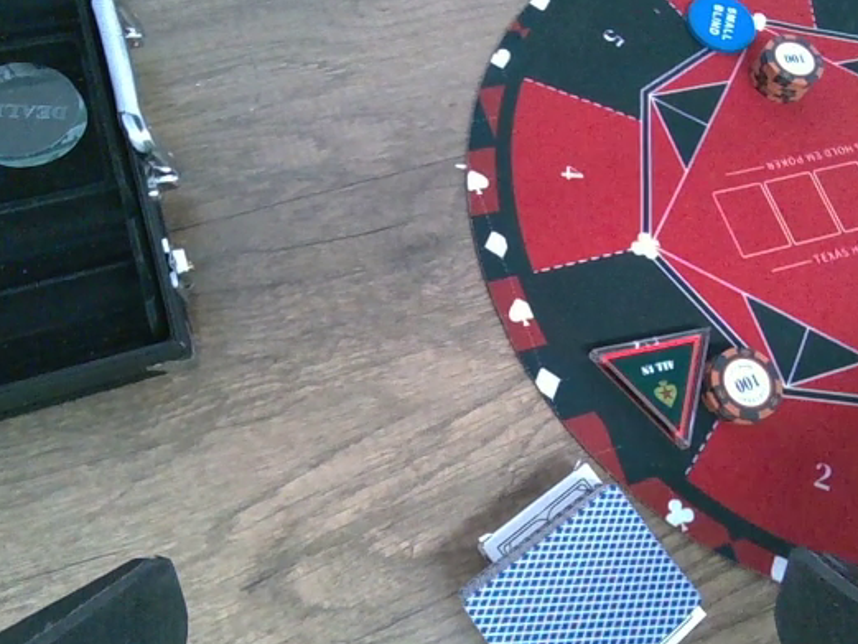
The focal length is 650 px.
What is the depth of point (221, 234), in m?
0.347
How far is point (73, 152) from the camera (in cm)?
34.2
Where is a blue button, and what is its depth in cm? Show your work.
Location: (722, 22)
Edge pixels: (689, 12), (755, 34)
Apparent span = √((755 − 689)² + (34 − 12)²) = 70 px
True span ≈ 4.8 cm
Depth = focal length × true span ÷ apparent span = 650 × 4.8 ÷ 70 = 44.6 cm
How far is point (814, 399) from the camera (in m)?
0.358
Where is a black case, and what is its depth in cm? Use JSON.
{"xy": [63, 270], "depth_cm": 31.7}
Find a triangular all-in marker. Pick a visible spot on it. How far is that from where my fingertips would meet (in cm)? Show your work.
Where the fingertips would meet: at (481, 593), depth ≈ 9.5 cm
Triangular all-in marker: at (656, 369), depth ≈ 34.6 cm
Ahead = object depth − fingertip depth = 34.6 − 9.5 = 25.1 cm
Right of the fingertips ≈ 9.5 cm
Down from the fingertips ≈ -2.8 cm
Total distance = √(ahead² + right² + down²) = √(25.1² + 9.5² + (-2.8)²) = 27.0 cm
